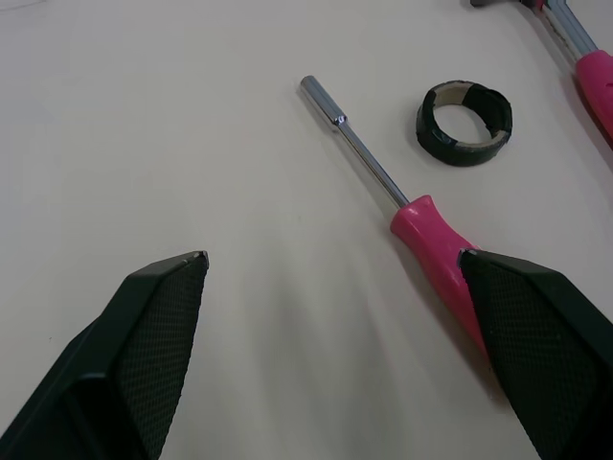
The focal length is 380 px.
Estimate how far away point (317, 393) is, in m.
0.143
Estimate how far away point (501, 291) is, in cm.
8.1
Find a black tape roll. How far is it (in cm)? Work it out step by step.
Pixel: (477, 98)
Endpoints: (424, 103), (504, 144)
Span in pixels = √((504 - 424)² + (144 - 103)²) = 90 px
True span ≈ 4.1 cm
Distance from the camera = focal length × true span / span in pixels = 380 × 4.1 / 90 = 17.3 cm
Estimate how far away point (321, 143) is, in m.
0.193
